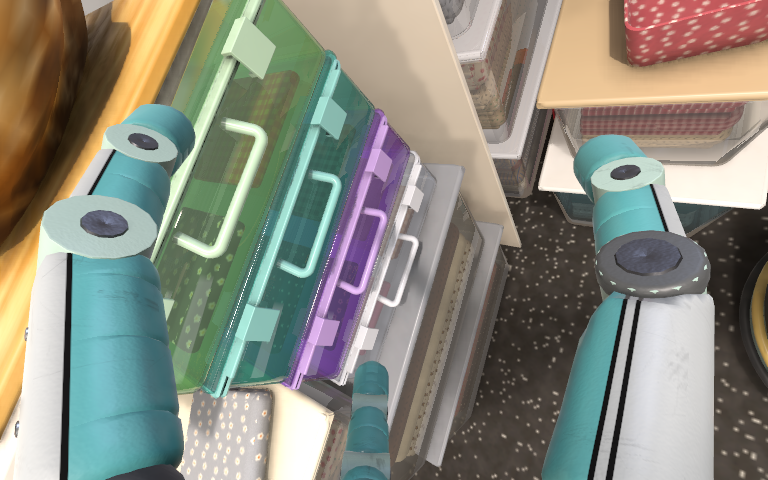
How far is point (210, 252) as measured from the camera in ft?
0.87

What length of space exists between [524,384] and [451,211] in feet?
2.40

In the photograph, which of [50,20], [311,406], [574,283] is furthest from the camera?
[574,283]

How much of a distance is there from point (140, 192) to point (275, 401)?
0.46 m

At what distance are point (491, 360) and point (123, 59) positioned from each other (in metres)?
1.13

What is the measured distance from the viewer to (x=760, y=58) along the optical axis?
44.7cm

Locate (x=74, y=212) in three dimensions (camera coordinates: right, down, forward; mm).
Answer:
(-58, -5, 63)

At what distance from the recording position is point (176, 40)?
0.834 feet

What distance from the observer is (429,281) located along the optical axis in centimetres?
56.5

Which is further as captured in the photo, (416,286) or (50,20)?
(416,286)

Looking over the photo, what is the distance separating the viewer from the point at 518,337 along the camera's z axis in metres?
1.07

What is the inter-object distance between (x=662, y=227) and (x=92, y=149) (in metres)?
0.34

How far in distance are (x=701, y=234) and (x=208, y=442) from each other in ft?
4.03

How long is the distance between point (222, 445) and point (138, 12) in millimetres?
494

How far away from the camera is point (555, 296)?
41.42 inches

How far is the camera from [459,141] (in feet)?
2.34

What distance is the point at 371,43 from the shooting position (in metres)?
0.56

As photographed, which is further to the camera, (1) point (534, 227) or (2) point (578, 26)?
(1) point (534, 227)

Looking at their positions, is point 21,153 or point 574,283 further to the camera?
point 574,283

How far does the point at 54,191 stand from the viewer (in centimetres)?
27.2

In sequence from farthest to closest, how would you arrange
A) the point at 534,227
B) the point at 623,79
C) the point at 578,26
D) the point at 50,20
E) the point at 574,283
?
the point at 534,227, the point at 574,283, the point at 578,26, the point at 623,79, the point at 50,20

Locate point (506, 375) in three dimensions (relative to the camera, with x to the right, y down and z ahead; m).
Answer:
(0.385, 0.426, 1.059)

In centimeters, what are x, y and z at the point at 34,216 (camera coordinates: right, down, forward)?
(-29.1, -2.0, 28.0)
